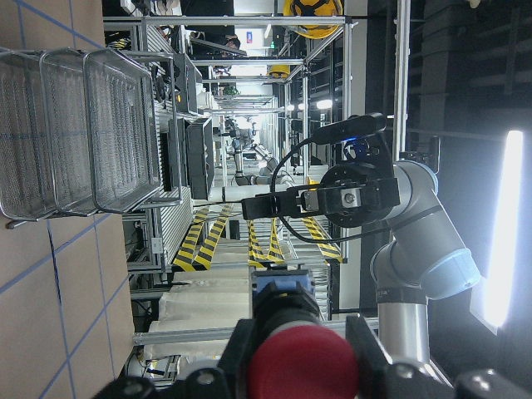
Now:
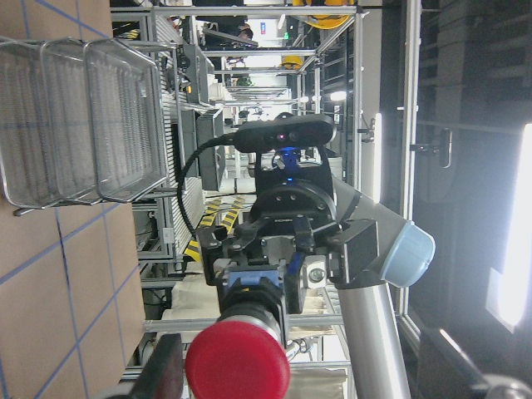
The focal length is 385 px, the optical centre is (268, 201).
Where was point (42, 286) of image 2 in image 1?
[35, 300]
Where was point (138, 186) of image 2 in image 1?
[133, 196]
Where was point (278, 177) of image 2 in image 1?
moved
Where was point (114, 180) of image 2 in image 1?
[109, 191]
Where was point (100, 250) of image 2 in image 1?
[91, 262]
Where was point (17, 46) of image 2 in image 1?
[14, 56]
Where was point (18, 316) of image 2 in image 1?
[11, 332]
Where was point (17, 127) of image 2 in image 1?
[12, 138]
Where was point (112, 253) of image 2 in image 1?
[104, 264]
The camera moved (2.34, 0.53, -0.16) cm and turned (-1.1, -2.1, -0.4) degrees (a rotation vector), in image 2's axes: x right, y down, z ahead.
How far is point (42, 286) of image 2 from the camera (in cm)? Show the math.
Same point in image 1: (35, 300)
Lens distortion: small
With the camera's turn undone = (35, 300) rotated by (1.1, 2.1, 0.4) degrees = (54, 289)
Parallax in x = 54 - 42 = 12 px
Pixels from centre = 54 - 268 = -214 px
Depth = (focal length * move right - pixels from centre * move ahead) / parallax = (385 * 2.34 - (-214) * (-0.16)) / 12 = (900.9 - 34.24) / 12 = 866.66 / 12 = 72.2 cm
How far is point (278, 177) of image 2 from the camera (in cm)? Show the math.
Same point in image 1: it moved, so can't triangulate
Depth ~ 35.1 cm
